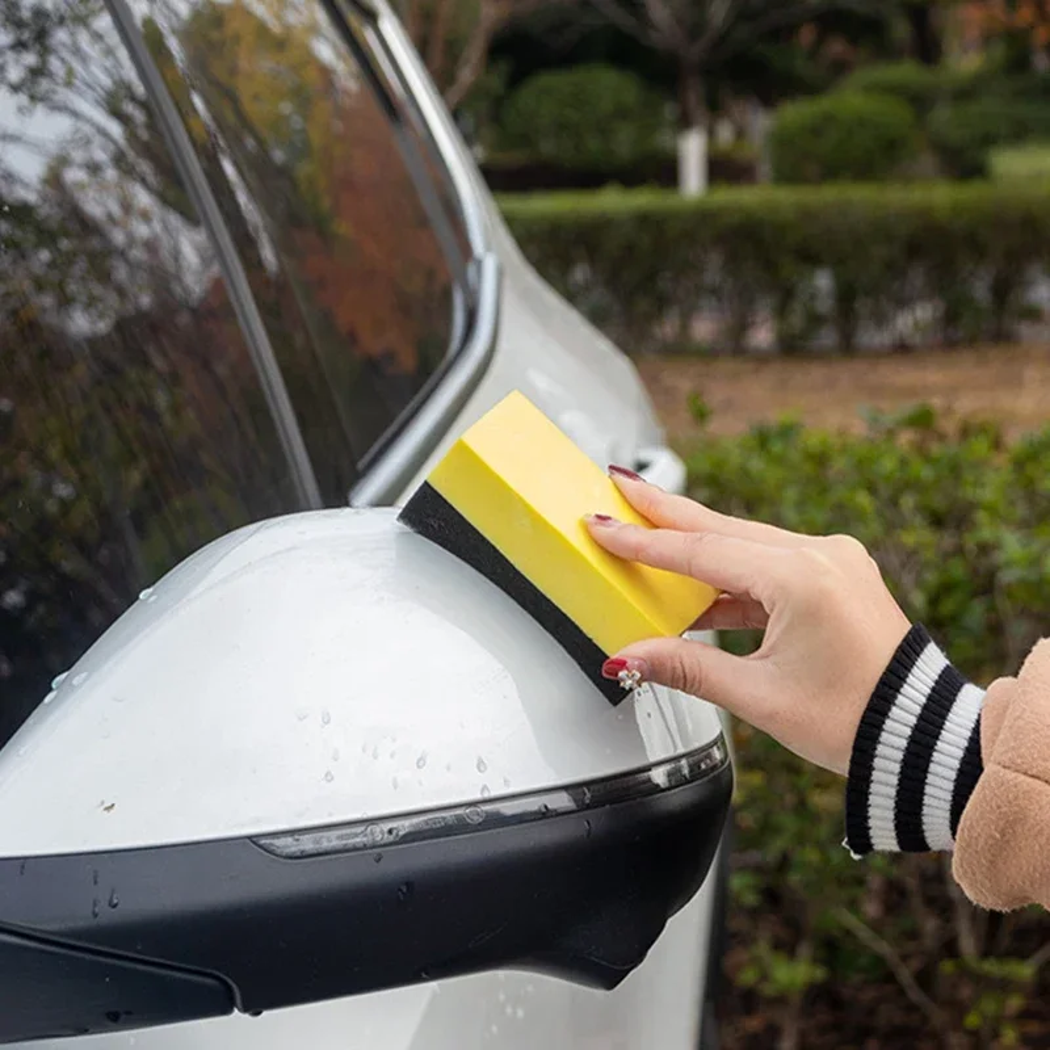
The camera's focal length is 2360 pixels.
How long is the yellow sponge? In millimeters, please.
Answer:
107 mm.
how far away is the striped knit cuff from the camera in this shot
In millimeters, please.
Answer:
907 mm.
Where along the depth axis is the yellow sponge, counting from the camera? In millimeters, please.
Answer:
874 mm.
